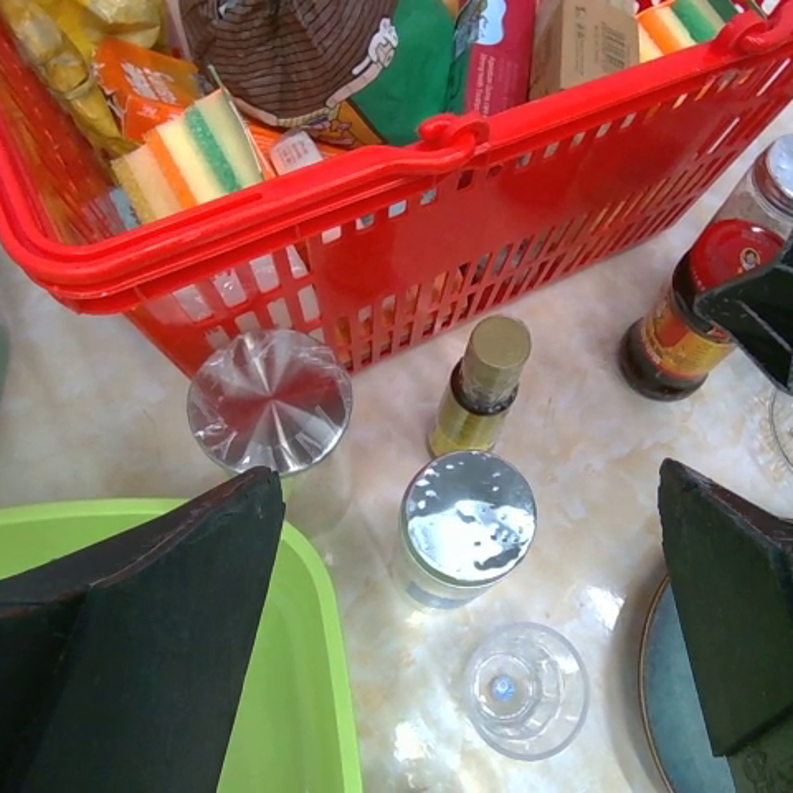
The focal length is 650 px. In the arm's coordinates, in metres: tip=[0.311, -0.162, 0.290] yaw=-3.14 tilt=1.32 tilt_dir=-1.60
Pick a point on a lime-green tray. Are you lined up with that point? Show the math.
Lime-green tray: pixel (294, 744)
Going straight down, the gripper lands at: (427, 583)
Offset right in the image ≈ -0.063 m
Offset up in the image ≈ -0.066 m
Image right, in the arm's axes = (cos(yaw), sin(yaw)) = (cos(-3.14), sin(-3.14)) = (-1.000, -0.002)
Image up, in the arm's axes = (-sin(yaw), cos(yaw)) = (0.002, -1.000)
Move = offset right * image right + offset up * image up = -0.063 * (-1.000, -0.002) + (-0.066) * (0.002, -1.000) = (0.063, 0.066) m
New position = tip + move = (0.311, -0.162) + (0.063, 0.066) = (0.374, -0.096) m
Length of the move = sqrt(0.063^2 + 0.066^2) = 0.091 m
Lined up (within 0.02 m)? 0.091 >= 0.02, so no
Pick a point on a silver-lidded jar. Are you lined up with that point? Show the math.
Silver-lidded jar: pixel (466, 516)
Going straight down, the gripper lands at: (427, 583)
Offset right in the image ≈ 0.014 m
Offset up in the image ≈ 0.026 m
Image right, in the arm's axes = (cos(yaw), sin(yaw)) = (cos(-3.14), sin(-3.14)) = (-1.000, -0.002)
Image up, in the arm's axes = (-sin(yaw), cos(yaw)) = (0.002, -1.000)
Move = offset right * image right + offset up * image up = 0.014 * (-1.000, -0.002) + 0.026 * (0.002, -1.000) = (-0.014, -0.026) m
New position = tip + move = (0.311, -0.162) + (-0.014, -0.026) = (0.297, -0.188) m
Length of the move = sqrt((-0.014)^2 + (-0.026)^2) = 0.030 m
Lined up (within 0.02 m)? 0.030 >= 0.02, so no
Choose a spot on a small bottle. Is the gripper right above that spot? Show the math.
Small bottle: pixel (669, 351)
Going straight down, the gripper lands at: (427, 583)
Offset right in the image ≈ 0.156 m
Offset up in the image ≈ 0.162 m
Image right, in the arm's axes = (cos(yaw), sin(yaw)) = (cos(-3.14), sin(-3.14)) = (-1.000, -0.002)
Image up, in the arm's axes = (-sin(yaw), cos(yaw)) = (0.002, -1.000)
Move = offset right * image right + offset up * image up = 0.156 * (-1.000, -0.002) + 0.162 * (0.002, -1.000) = (-0.156, -0.162) m
New position = tip + move = (0.311, -0.162) + (-0.156, -0.162) = (0.155, -0.324) m
Length of the move = sqrt((-0.156)^2 + (-0.162)^2) = 0.225 m
Lined up (within 0.02 m)? 0.225 >= 0.02, so no
